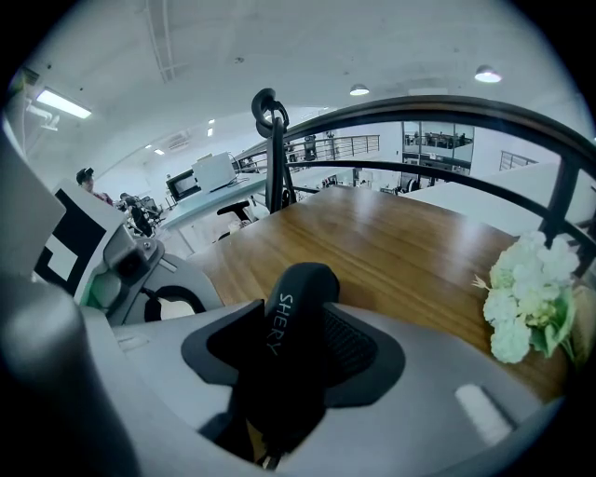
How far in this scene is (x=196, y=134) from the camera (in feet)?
11.035

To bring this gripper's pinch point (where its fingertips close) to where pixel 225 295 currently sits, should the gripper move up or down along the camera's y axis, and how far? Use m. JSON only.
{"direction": "down", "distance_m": 0.038}

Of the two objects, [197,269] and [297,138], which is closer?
[197,269]

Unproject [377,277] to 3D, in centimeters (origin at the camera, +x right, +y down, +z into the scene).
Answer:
(10.5, 5.5, 16.2)

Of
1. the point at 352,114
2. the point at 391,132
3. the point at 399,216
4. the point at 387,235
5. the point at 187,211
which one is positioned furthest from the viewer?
the point at 391,132

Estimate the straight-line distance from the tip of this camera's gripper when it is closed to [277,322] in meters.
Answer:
0.019

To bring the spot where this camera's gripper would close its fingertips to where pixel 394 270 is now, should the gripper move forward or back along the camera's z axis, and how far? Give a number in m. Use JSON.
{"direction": "forward", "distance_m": 0.055}

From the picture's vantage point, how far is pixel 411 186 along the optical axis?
4.110 meters

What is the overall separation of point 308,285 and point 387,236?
0.183m

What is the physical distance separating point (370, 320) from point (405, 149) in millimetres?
6314

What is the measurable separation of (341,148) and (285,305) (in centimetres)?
534.3

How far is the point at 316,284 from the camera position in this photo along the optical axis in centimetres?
11.3

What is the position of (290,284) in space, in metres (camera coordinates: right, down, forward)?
(-0.005, 0.041, 0.112)

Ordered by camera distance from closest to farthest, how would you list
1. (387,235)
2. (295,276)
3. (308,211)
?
(295,276) < (387,235) < (308,211)

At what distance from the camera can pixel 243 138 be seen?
4.188 meters

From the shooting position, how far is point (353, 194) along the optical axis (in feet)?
1.249

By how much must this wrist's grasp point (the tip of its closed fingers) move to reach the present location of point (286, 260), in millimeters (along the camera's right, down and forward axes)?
(-8, -11, 118)

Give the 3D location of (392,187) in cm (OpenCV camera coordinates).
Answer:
(344.3, -166.1, 432.1)

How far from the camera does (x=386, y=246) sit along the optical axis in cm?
19.8

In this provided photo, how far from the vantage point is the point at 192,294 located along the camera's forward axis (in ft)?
0.315

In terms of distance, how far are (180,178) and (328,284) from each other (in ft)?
5.249

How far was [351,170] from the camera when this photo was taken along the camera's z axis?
454.2 centimetres

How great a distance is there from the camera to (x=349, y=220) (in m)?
0.278

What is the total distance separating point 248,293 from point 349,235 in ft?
0.625

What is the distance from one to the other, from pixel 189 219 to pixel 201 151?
4.737 metres

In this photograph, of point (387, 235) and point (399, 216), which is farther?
point (399, 216)

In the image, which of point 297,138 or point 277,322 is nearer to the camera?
point 277,322
